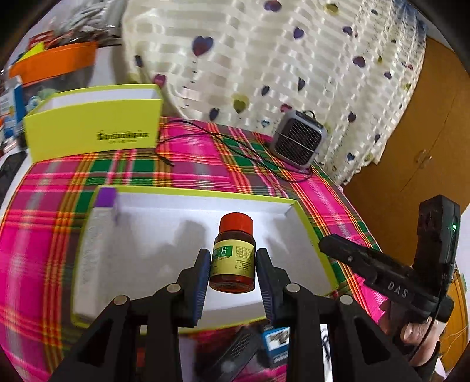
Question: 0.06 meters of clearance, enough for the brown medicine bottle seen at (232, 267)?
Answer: yes

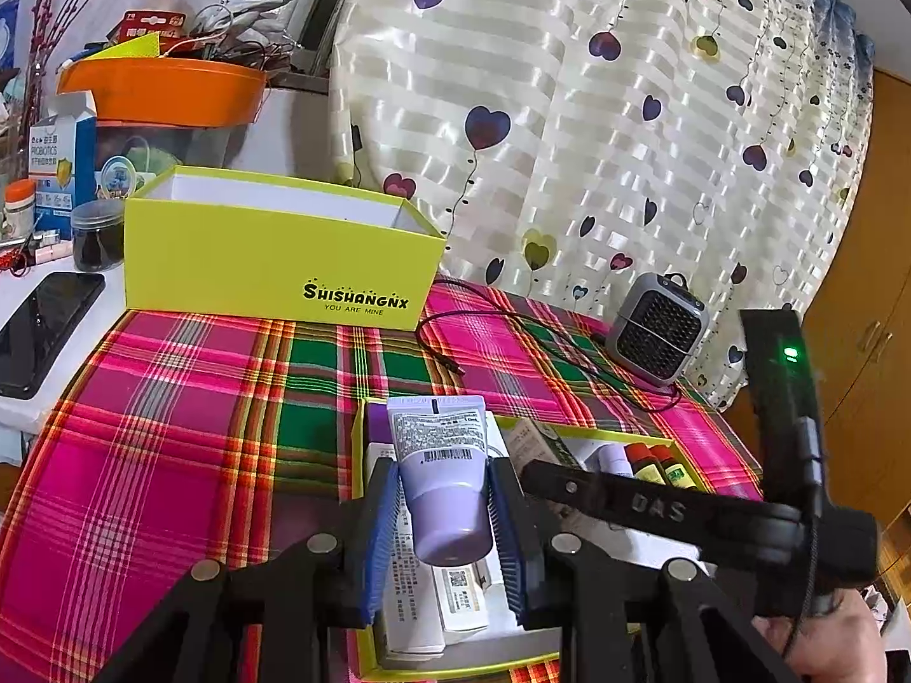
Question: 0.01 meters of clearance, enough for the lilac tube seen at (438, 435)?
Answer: no

